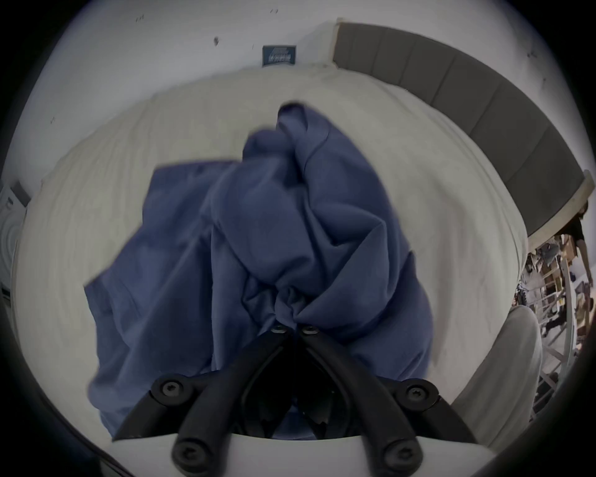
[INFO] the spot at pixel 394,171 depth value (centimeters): 20.0
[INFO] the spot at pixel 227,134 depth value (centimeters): 20.0
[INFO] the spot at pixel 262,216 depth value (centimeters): 11.9
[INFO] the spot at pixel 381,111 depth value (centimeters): 28.7
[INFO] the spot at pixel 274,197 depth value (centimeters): 12.3
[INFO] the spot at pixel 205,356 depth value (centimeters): 10.8
